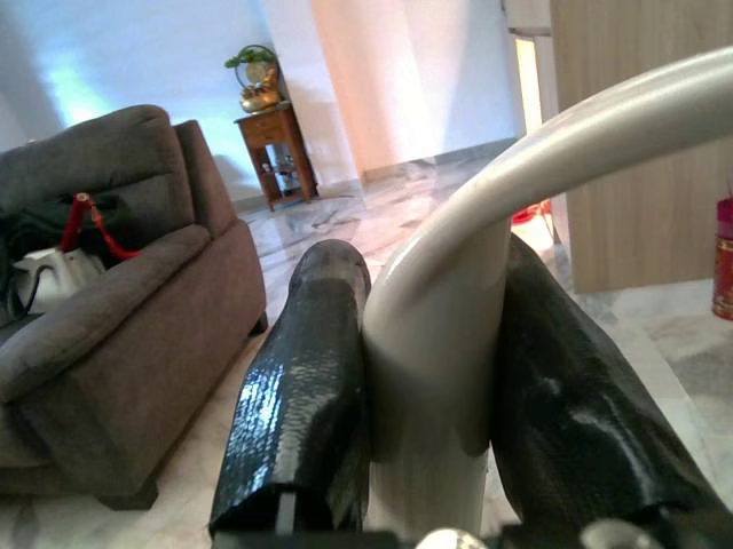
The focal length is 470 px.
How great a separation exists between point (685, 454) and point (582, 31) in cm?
122.4

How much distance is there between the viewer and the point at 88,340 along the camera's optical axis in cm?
93.8

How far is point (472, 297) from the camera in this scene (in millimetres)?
61

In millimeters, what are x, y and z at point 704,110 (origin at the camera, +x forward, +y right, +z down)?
(56, 41, -19)

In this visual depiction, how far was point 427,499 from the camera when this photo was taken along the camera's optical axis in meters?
0.080

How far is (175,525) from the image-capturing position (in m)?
1.073

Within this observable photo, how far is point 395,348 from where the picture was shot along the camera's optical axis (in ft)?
0.213

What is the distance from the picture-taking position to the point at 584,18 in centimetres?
104.5

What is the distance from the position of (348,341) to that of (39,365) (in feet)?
3.361

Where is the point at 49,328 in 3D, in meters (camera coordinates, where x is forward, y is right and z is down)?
(0.918, -0.625, 0.120)

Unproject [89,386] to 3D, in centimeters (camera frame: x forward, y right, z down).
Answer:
(93.8, -55.8, 23.8)

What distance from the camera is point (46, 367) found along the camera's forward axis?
0.877 m

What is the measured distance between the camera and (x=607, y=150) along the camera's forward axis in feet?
0.204

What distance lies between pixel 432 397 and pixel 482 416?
10 mm

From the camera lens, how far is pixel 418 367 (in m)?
0.065

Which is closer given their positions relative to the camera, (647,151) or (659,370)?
(647,151)

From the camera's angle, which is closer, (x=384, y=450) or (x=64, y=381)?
(x=384, y=450)

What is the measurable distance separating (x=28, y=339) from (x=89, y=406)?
177 millimetres

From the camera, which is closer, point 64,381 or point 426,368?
point 426,368

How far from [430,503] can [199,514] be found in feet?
3.962
